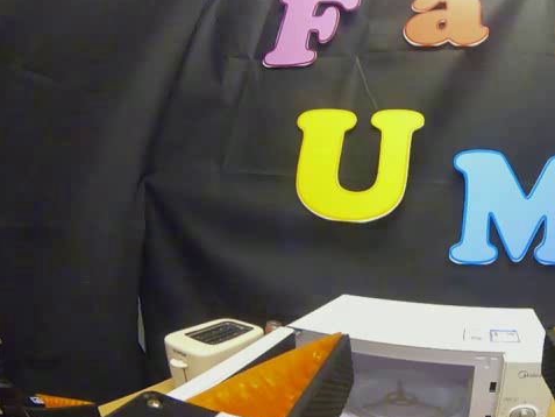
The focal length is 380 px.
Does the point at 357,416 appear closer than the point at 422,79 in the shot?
Yes

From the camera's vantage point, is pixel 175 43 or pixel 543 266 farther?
pixel 175 43

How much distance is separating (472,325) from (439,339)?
10.3 cm

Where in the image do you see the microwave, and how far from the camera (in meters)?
[443, 383], 0.501 meters

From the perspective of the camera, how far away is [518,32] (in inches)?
28.96

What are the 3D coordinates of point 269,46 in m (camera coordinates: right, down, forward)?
(-0.063, -0.535, 1.041)

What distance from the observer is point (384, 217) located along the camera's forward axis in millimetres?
854

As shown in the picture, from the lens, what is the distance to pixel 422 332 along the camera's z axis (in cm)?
53.8

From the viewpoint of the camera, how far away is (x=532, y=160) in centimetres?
70.3

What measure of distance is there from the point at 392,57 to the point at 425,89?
0.475 feet

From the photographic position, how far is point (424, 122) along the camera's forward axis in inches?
32.61

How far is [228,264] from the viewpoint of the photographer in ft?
3.333

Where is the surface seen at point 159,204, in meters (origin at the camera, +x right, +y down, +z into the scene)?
(-0.374, -0.007, 1.133)

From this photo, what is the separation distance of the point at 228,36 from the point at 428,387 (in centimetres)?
115.8

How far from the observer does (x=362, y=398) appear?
1.877 feet

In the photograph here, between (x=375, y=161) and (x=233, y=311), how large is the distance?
0.605 m

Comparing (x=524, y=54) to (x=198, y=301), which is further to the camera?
(x=198, y=301)

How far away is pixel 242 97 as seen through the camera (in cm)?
104.9
